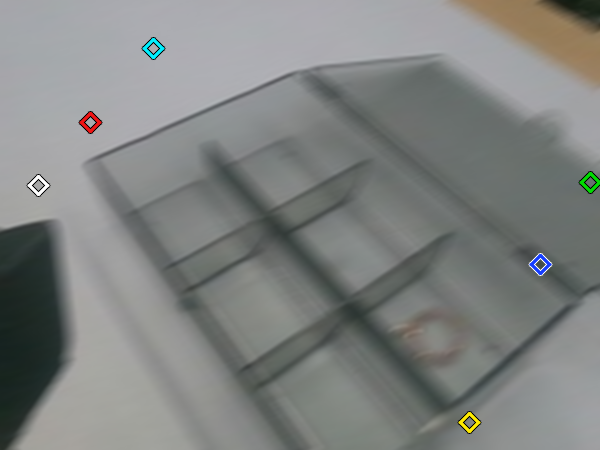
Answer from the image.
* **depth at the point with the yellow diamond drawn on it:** 24 cm
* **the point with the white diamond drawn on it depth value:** 31 cm
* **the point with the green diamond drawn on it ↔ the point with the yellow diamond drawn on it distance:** 17 cm
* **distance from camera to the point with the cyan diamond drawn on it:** 39 cm
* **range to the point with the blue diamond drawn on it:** 24 cm
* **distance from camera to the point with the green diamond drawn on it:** 33 cm
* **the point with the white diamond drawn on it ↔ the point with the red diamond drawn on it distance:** 6 cm
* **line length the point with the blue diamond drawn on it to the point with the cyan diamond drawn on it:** 29 cm
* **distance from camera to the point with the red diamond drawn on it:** 34 cm
